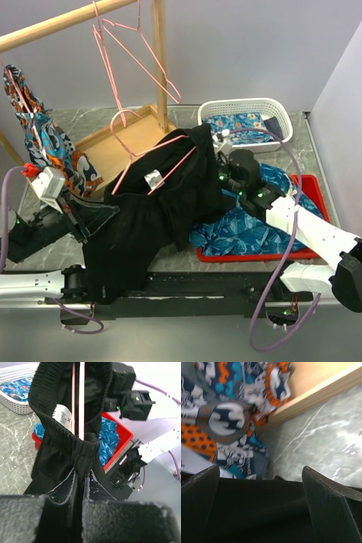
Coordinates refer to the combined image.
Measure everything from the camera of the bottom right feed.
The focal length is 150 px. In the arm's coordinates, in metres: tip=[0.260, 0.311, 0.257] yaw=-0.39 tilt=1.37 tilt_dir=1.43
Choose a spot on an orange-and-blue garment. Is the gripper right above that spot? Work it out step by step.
Orange-and-blue garment: at (228, 417)
Where the gripper would land: (361, 489)
Error right in the image ≈ -0.207 m
Error up in the image ≈ 0.190 m
Image right, in the arm's axes = (cos(yaw), sin(yaw)) = (cos(-0.39), sin(-0.39)) = (0.925, -0.380)
Image up, in the arm's axes = (-sin(yaw), cos(yaw)) = (0.380, 0.925)
Move = error right × image right + error up × image up = -0.207 × (0.925, -0.380) + 0.190 × (0.380, 0.925) = (-0.119, 0.254) m
Goal = tip + move = (0.260, 0.311) + (-0.119, 0.254) = (0.141, 0.565) m
Length of the move = √((-0.119)² + 0.254²) = 0.280 m
Lined up (within 0.02 m)? 0.280 ≥ 0.02, so no
